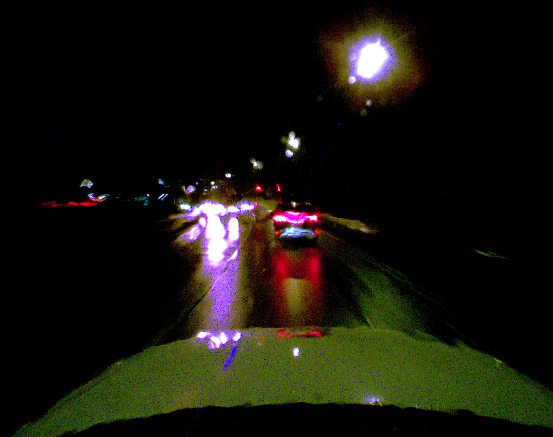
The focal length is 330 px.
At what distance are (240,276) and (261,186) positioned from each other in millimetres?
23632

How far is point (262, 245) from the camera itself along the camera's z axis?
11.7 m

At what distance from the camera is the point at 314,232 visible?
1159cm

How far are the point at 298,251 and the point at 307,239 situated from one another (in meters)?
0.55

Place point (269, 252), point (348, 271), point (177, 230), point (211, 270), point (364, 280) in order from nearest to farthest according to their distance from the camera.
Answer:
point (364, 280) → point (348, 271) → point (211, 270) → point (269, 252) → point (177, 230)

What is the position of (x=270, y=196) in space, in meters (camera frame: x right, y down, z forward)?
(-0.57, -2.06, 30.58)

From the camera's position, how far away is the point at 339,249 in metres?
10.8

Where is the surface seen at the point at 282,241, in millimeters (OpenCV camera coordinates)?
(210, 783, 11614)

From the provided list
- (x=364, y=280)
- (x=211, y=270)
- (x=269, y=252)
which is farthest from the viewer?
(x=269, y=252)

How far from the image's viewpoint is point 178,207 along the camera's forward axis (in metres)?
54.3

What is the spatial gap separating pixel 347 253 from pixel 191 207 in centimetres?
2581

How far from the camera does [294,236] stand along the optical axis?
1157 cm

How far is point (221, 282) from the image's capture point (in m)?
6.78

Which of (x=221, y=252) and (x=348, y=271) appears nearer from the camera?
(x=348, y=271)

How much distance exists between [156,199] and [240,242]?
25.6m

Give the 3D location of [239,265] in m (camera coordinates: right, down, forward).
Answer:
(-0.93, 1.17, 8.58)

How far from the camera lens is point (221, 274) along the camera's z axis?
7.57m

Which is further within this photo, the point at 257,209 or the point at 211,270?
the point at 257,209

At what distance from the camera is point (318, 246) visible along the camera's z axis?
1157 centimetres

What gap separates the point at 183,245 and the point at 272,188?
59.2 feet

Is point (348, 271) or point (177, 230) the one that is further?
point (177, 230)

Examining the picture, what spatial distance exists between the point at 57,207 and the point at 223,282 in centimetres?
2443

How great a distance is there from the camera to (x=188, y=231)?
20.1m
